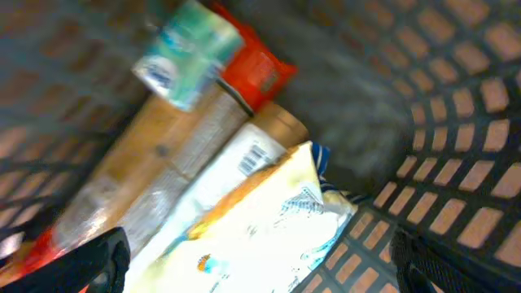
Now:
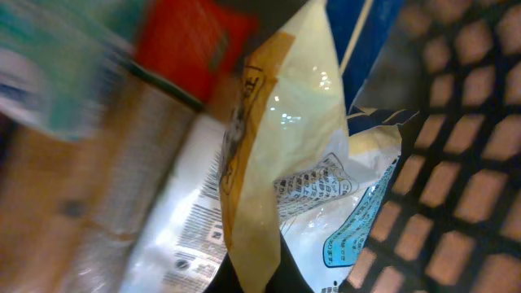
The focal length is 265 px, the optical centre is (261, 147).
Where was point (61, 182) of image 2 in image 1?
[161, 134]
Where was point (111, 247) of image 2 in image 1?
[177, 181]
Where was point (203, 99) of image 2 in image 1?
[254, 110]
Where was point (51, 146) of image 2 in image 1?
[162, 113]
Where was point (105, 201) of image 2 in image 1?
[181, 152]
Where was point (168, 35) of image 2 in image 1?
[243, 66]
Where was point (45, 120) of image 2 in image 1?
[173, 94]
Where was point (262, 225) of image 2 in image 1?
moved
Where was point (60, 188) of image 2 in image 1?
[159, 138]
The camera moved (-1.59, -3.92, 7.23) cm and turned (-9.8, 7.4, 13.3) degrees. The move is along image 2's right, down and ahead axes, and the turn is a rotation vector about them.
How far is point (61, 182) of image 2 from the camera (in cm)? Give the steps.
Match in image 1: (161, 134)
Lens distortion: small
Corrected for the turn = (161, 134) rotated by (9.8, -7.4, -13.3) degrees = (112, 116)
Parallax in y = 116 − 182 = -66 px
Pixels from centre = 116 − 147 = -31 px
Depth = (focal length × move down − pixels from centre × move ahead) / parallax = (265 × (-3.92) − (-31) × 7.23) / (-66) = (-1038.8 − (-224.13)) / (-66) = -814.67 / (-66) = 12.3 cm
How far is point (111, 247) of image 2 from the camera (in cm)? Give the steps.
Match in image 1: (177, 181)
Lens distortion: small
Corrected for the turn = (177, 181) rotated by (9.8, -7.4, -13.3) degrees = (145, 159)
Parallax in y = 159 − 247 = -88 px
Pixels from centre = 159 − 147 = 12 px
Depth = (focal length × move down − pixels from centre × move ahead) / parallax = (265 × (-3.92) − 12 × 7.23) / (-88) = (-1038.8 − 86.76) / (-88) = -1125.56 / (-88) = 12.8 cm
